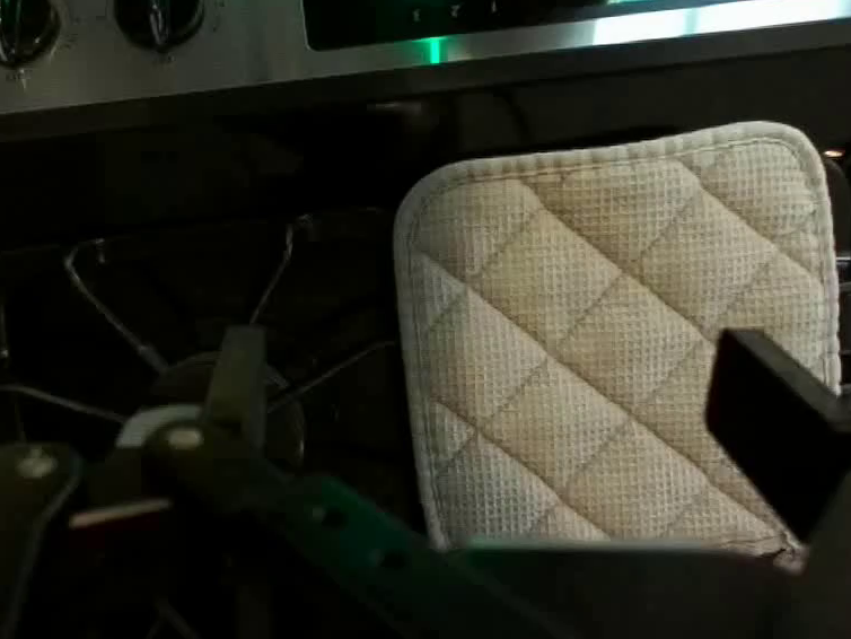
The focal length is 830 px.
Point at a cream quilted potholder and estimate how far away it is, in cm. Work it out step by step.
Position in the image: (589, 255)
Edges: (405, 366), (837, 330)
Apparent span = sqrt((837 - 405)**2 + (366 - 330)**2) = 433 px
Physical span ~ 20.0 cm
Distance = focal length * physical span / apparent span = 830 * 20.0 / 433 = 38.3 cm
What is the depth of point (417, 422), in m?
0.391
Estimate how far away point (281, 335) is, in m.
0.412
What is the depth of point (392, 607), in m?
0.077
